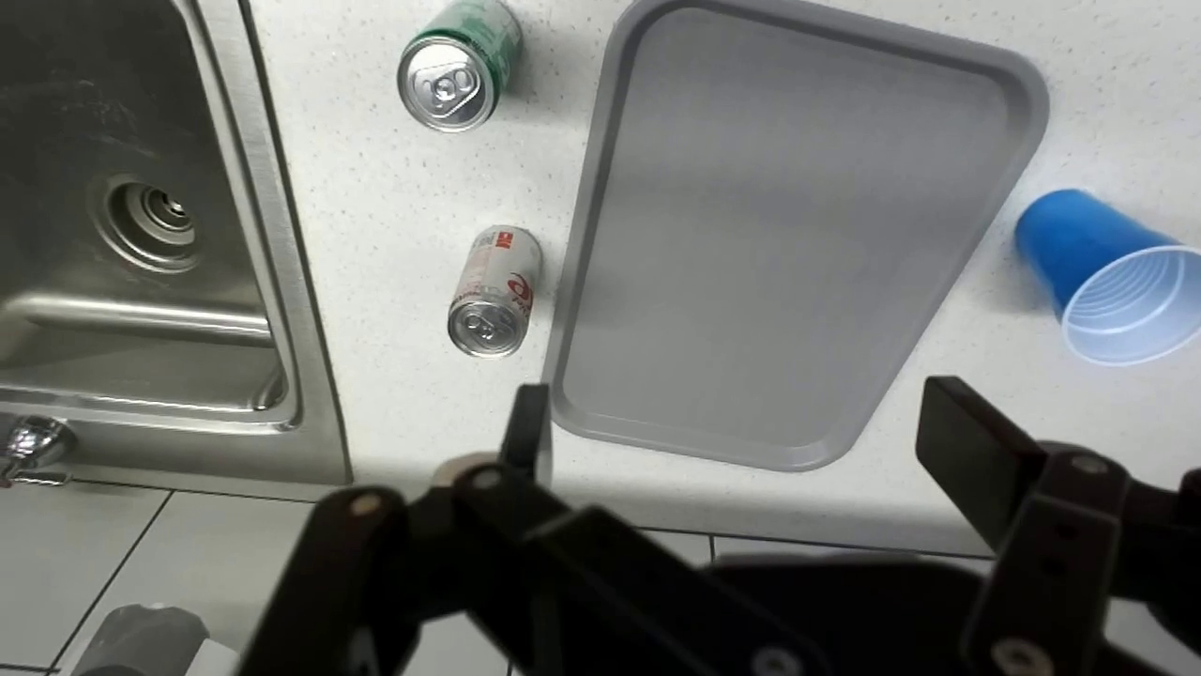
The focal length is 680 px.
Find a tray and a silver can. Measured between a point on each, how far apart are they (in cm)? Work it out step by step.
Tray: pixel (797, 216), depth ~ 52.8 cm
Silver can: pixel (498, 283), depth ~ 48.0 cm
Offset across the image ~ 22.9 cm
Depth offset = 52.8 - 48.0 = 4.8 cm
Total distance = sqrt(offset across the image**2 + depth offset**2) = sqrt(22.9**2 + 4.8**2) = 23.4 cm
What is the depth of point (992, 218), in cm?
50.7
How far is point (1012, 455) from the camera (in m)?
0.12
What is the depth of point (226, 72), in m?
0.48
